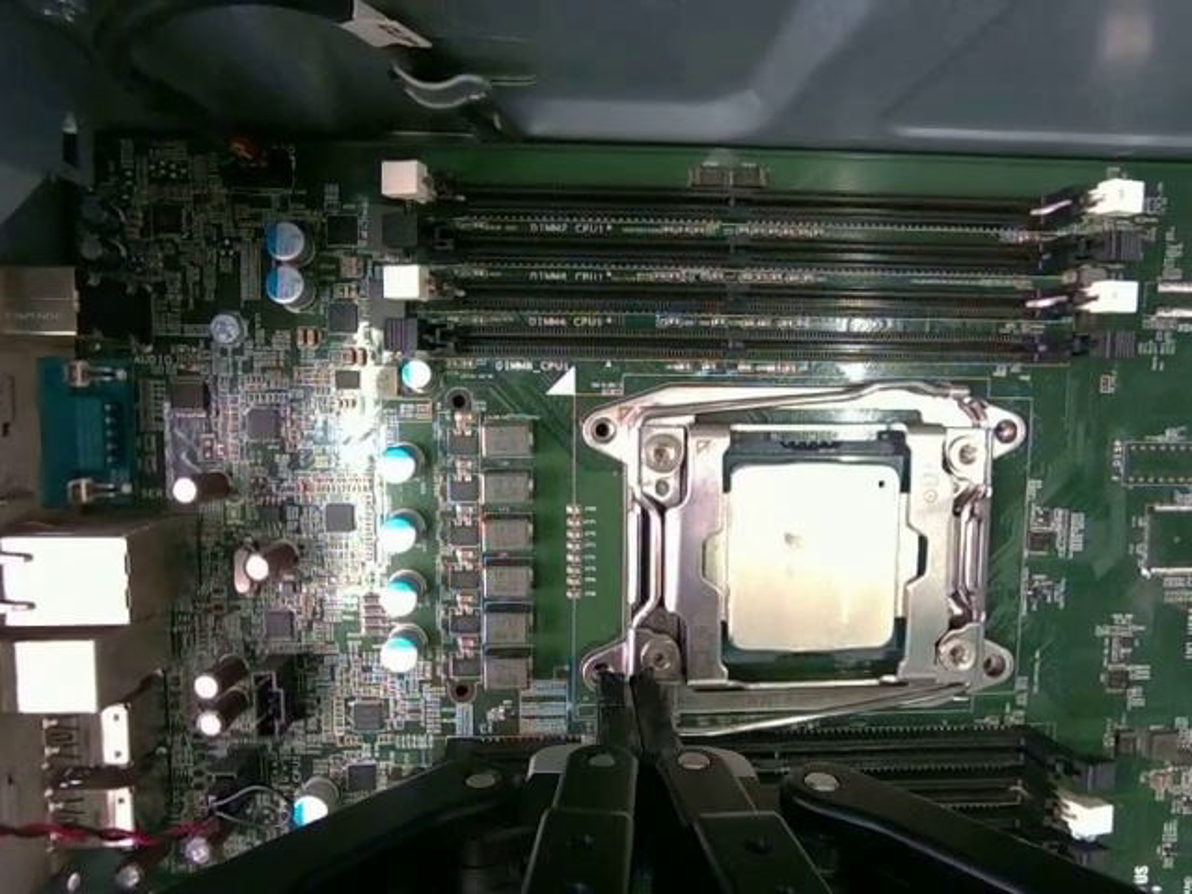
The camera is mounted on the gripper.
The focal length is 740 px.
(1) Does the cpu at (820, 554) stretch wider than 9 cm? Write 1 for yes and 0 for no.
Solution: 0
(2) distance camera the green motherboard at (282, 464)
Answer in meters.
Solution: Around 0.166 m.
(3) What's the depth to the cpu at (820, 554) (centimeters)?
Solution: Depth: 16.6 cm.
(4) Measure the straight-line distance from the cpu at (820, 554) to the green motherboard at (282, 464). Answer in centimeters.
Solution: roughly 12.3 cm
